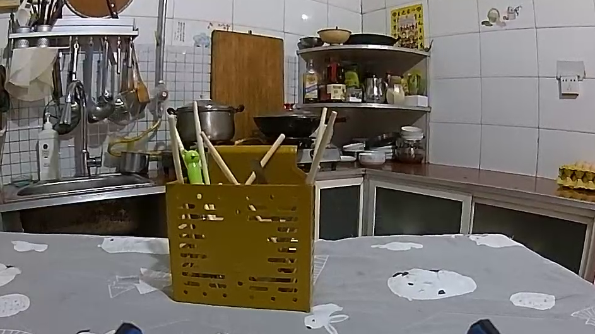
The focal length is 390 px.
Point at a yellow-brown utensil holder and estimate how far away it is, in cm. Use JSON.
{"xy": [240, 243], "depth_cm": 39.1}
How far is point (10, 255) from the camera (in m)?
0.48
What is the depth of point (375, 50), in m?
1.98
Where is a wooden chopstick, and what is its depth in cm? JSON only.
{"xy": [261, 164], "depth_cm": 44.6}
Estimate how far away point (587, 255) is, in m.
1.00
